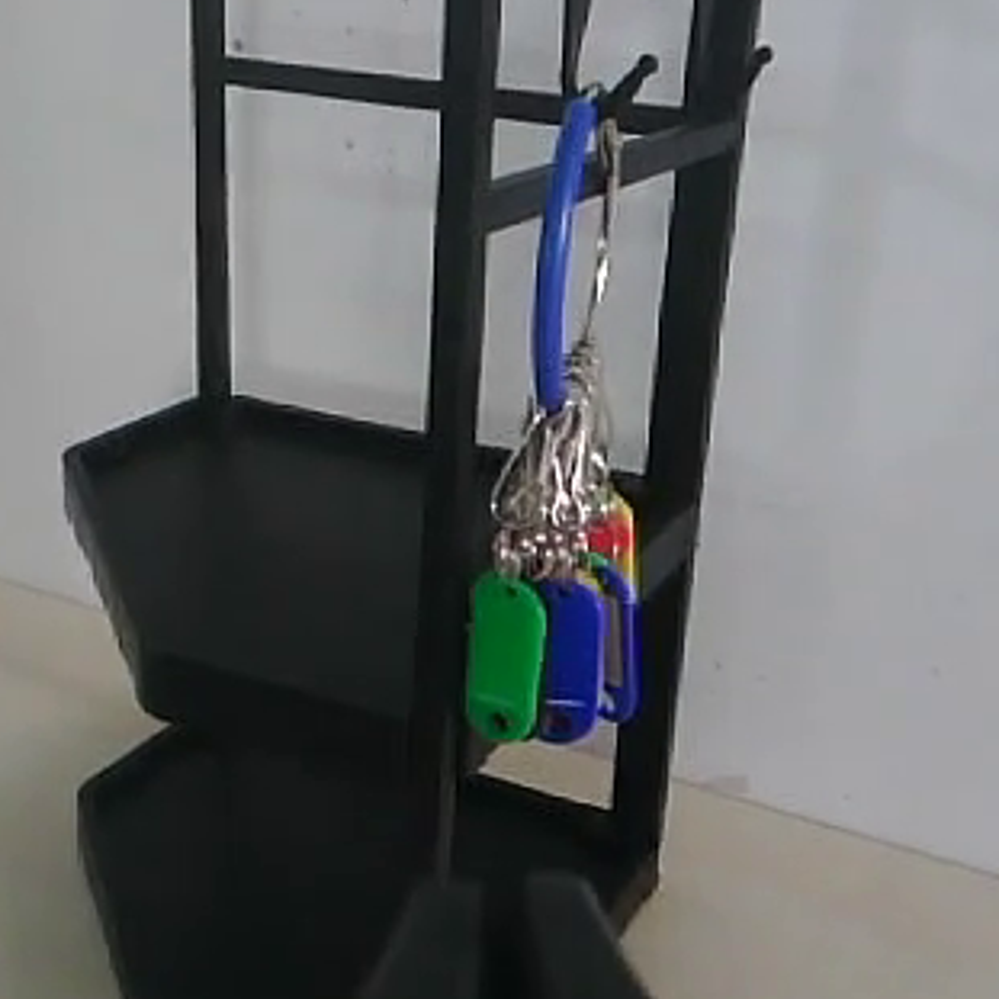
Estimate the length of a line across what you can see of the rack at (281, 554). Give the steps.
True size ≈ 24.5 cm
Edges: (66, 476), (693, 559)
Apparent size = sqrt((693 - 66)^2 + (559 - 476)^2) = 632 px
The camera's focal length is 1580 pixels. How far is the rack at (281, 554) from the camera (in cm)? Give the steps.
Depth = focal length * true size / apparent size = 1580 * 24.5 / 632 = 61.2 cm
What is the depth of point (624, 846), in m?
0.686
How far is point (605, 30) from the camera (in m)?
0.677
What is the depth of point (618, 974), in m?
0.100
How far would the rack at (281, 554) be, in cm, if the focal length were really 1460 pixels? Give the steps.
Depth = focal length * true size / apparent size = 1460 * 24.5 / 632 = 56.6 cm
